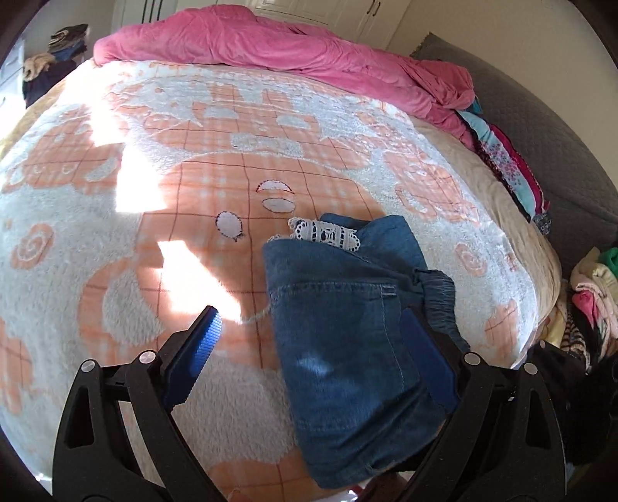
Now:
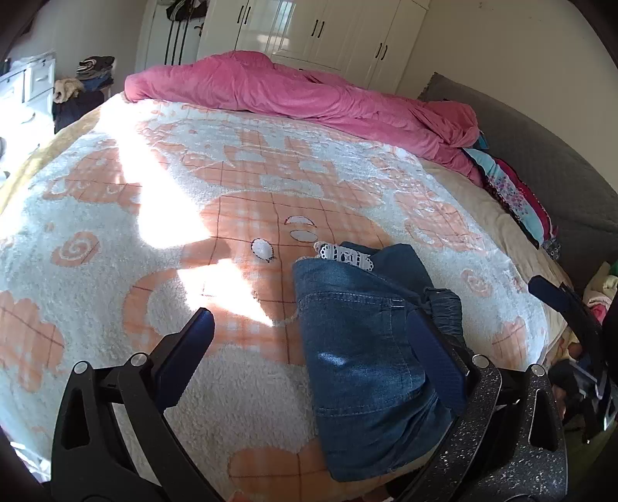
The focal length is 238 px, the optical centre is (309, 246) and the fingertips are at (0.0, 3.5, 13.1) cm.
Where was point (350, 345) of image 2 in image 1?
[333, 347]
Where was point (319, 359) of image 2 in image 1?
[297, 367]
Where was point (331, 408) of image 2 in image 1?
[314, 422]
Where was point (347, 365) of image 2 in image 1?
[330, 374]
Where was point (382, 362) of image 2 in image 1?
[371, 368]
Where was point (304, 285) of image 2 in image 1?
[276, 273]
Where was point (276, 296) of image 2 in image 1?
[245, 285]
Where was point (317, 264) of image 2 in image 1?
[292, 246]
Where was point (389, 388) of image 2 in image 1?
[379, 397]
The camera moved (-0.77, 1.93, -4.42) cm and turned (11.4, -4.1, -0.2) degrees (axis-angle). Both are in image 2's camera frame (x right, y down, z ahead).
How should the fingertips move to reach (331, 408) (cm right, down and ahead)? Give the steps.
Same point in image 1: (314, 422)
Lens distortion: too large to triangulate
Depth ≈ 13.7 cm
Right of the camera ≈ 1.6 cm
Down from the camera ≈ 11.4 cm
Offset = (right, down, depth) - fingertips = (1.6, 11.4, 13.7) - (0.0, 3.5, 13.1) = (1.6, 7.9, 0.6) cm
Between the fingers? no
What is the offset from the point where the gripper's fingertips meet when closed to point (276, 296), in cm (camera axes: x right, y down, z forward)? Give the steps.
Same point in image 1: (245, 285)
Lens distortion: small
Without the rotation = (245, 285) rotated by (-11.4, 4.1, 0.2) degrees = (260, 335)
Shift in y = 335 - 296 = 39 px
Pixels from centre = 335 - 246 = 89 px
Depth = (focal length * move down - pixels from centre * move ahead) / shift = (238 * 1.93 - 89 * (-4.42)) / 39 = (459.34 - (-393.38)) / 39 = 852.72 / 39 = 21.9 cm
Right of the camera ≈ -3.0 cm
Down from the camera ≈ 4.8 cm
Offset = (right, down, depth) - fingertips = (-3.0, 4.8, 21.9) - (0.0, 3.5, 13.1) = (-3.0, 1.3, 8.8) cm
Between the fingers? no
